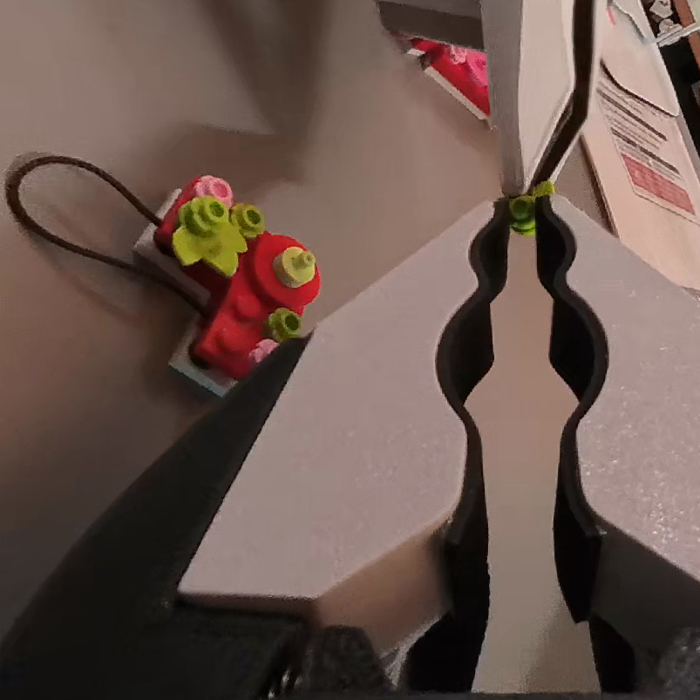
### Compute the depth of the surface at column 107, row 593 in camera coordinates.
The distance from the camera to the surface at column 107, row 593 is 7.6 centimetres.

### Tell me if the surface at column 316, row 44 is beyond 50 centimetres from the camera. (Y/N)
N

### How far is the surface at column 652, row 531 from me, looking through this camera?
The z-distance from the camera to the surface at column 652, row 531 is 6.7 centimetres.

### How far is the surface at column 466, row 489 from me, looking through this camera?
The depth of the surface at column 466, row 489 is 7.6 centimetres.

